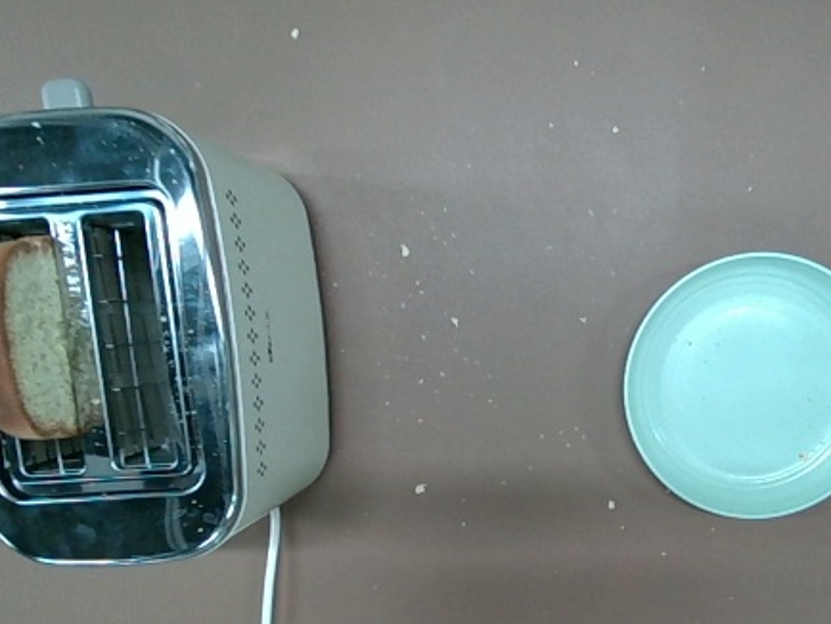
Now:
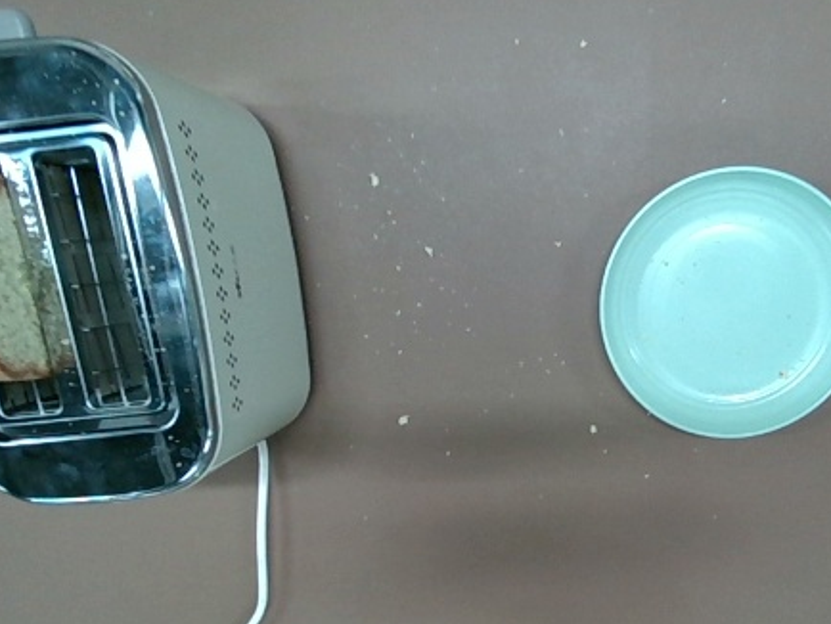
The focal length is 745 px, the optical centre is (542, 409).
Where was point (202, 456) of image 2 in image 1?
[224, 522]
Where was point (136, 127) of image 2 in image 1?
[186, 194]
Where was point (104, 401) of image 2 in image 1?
[127, 461]
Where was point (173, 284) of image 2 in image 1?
[209, 348]
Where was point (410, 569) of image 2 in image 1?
out of view
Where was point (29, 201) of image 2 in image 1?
[74, 262]
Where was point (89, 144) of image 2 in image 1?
[138, 209]
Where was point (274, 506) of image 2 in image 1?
[283, 573]
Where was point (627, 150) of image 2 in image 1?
[654, 232]
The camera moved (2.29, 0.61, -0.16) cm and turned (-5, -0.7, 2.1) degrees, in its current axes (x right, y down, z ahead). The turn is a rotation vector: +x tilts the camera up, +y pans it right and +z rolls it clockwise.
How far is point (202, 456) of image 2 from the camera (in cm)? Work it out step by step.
Match in image 1: (224, 522)
Lens distortion: small
Without the rotation = (224, 522) rotated by (5, 0.7, -2.1) degrees = (241, 467)
Shift in x = 241 - 202 = 39 px
Pixels from centre = 241 - 542 = -301 px
Depth = (focal length · move right - pixels from centre · move ahead) / shift = (745 · 2.29 - (-301) · (-0.16)) / 39 = (1706.05 - 48.16) / 39 = 1657.89 / 39 = 42.5 cm
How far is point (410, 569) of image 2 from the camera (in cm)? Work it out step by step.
Match in image 1: out of view, so can't triangulate
Depth ≈ 62.3 cm
